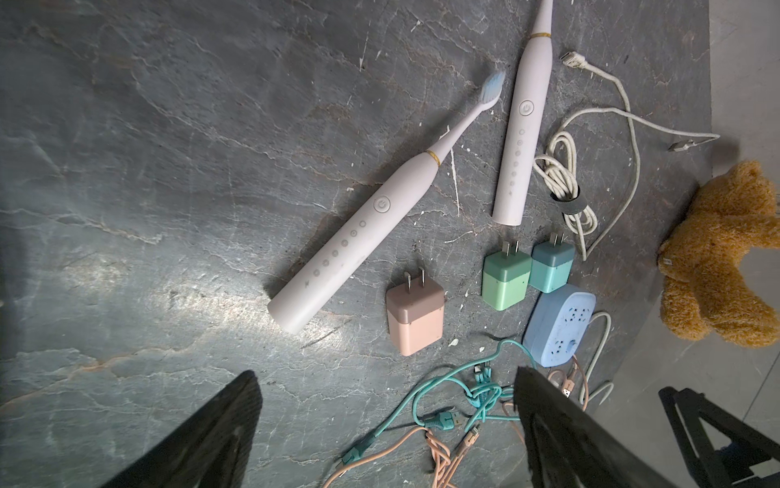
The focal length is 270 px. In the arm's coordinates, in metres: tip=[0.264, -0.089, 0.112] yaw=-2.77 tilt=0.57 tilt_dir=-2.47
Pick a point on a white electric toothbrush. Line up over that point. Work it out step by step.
White electric toothbrush: at (334, 263)
Going straight down, the gripper lands at: (319, 289)
Error right in the picture ≈ 0.010 m
Error up in the picture ≈ 0.013 m
Picture right, in the arm's axes = (cos(yaw), sin(yaw)) = (cos(-2.77), sin(-2.77)) = (-0.932, -0.363)
Picture up, in the arm's axes = (-sin(yaw), cos(yaw)) = (0.363, -0.932)
Move = error right × picture right + error up × picture up = 0.010 × (-0.932, -0.363) + 0.013 × (0.363, -0.932) = (-0.005, -0.016) m
Target = tip + move = (0.264, -0.089) + (-0.005, -0.016) = (0.259, -0.105) m
Length of the move = √((-0.005)² + (-0.016)²) = 0.017 m
Lined up to begin with (within 0.02 m)? 0.017 < 0.02, so yes
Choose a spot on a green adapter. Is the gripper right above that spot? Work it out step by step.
Green adapter: at (508, 266)
Going straight down, the gripper lands at: (319, 289)
Error right in the picture ≈ 0.171 m
Error up in the picture ≈ -0.026 m, ignoring height (the point only appears above the landing spot because of the viewpoint)
Picture right, in the arm's axes = (cos(yaw), sin(yaw)) = (cos(-2.77), sin(-2.77)) = (-0.932, -0.363)
Picture up, in the arm's axes = (-sin(yaw), cos(yaw)) = (0.363, -0.932)
Move = error right × picture right + error up × picture up = 0.171 × (-0.932, -0.363) + (-0.026) × (0.363, -0.932) = (-0.169, -0.038) m
Target = tip + move = (0.264, -0.089) + (-0.169, -0.038) = (0.095, -0.127) m
Length of the move = √((-0.169)² + (-0.038)²) = 0.173 m
Lined up (within 0.02 m)? 0.173 ≥ 0.02, so no
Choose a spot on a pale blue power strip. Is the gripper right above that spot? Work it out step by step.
Pale blue power strip: at (562, 314)
Going straight down, the gripper lands at: (319, 289)
Error right in the picture ≈ 0.278 m
Error up in the picture ≈ -0.105 m
Picture right, in the arm's axes = (cos(yaw), sin(yaw)) = (cos(-2.77), sin(-2.77)) = (-0.932, -0.363)
Picture up, in the arm's axes = (-sin(yaw), cos(yaw)) = (0.363, -0.932)
Move = error right × picture right + error up × picture up = 0.278 × (-0.932, -0.363) + (-0.105) × (0.363, -0.932) = (-0.297, -0.003) m
Target = tip + move = (0.264, -0.089) + (-0.297, -0.003) = (-0.033, -0.092) m
Length of the move = √((-0.297)² + (-0.003)²) = 0.297 m
Lined up (within 0.02 m)? 0.297 ≥ 0.02, so no
